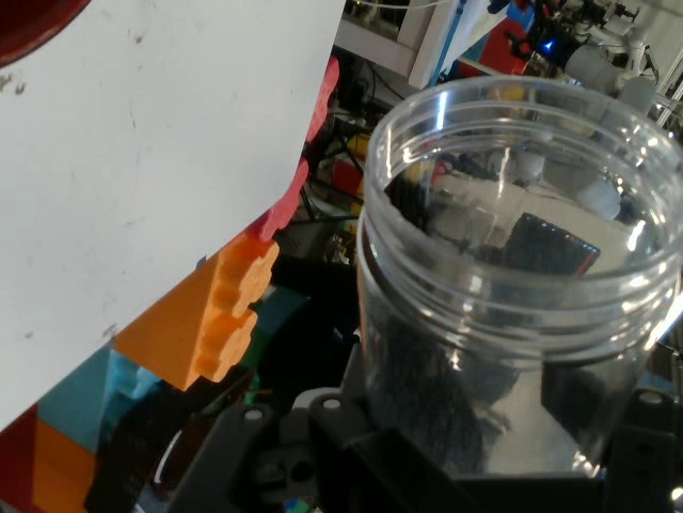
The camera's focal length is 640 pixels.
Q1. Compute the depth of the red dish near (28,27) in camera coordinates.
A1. 19.5 cm.

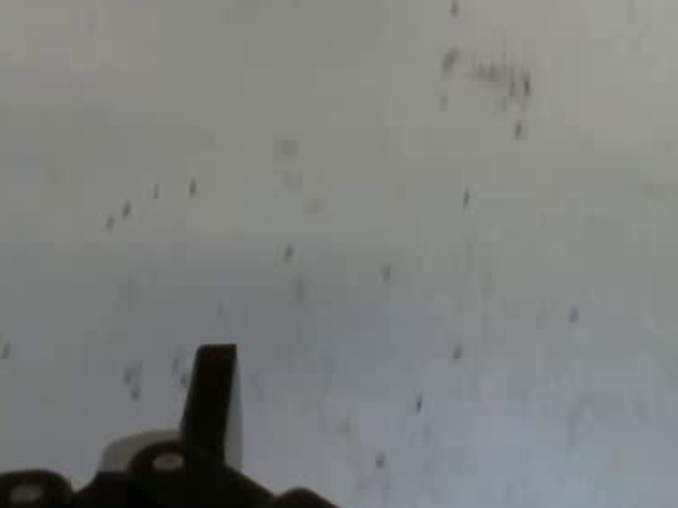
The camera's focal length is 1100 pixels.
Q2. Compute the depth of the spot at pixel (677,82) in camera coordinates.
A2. 42.5 cm.

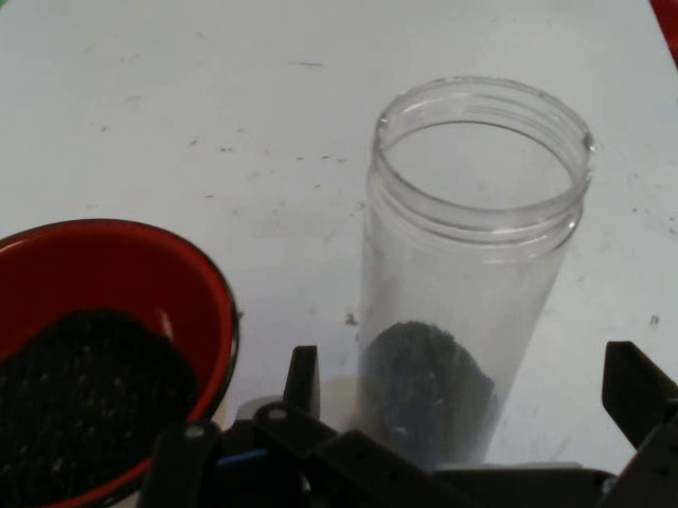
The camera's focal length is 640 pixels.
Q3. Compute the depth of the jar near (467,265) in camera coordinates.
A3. 17.6 cm.

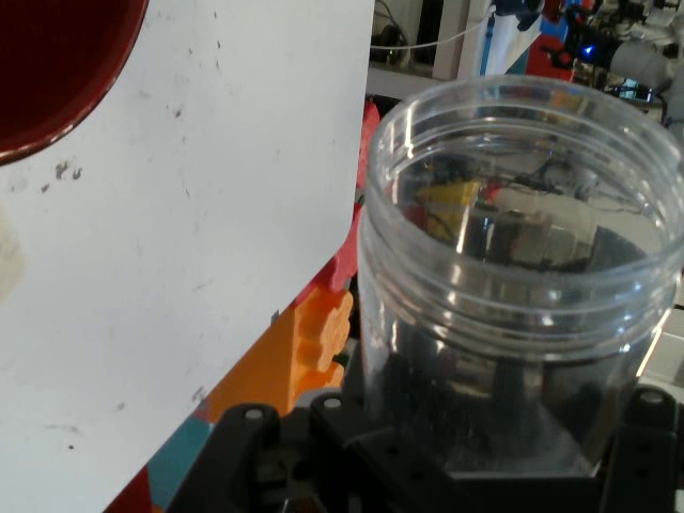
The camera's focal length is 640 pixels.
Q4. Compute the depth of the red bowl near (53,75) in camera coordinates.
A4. 22.1 cm.

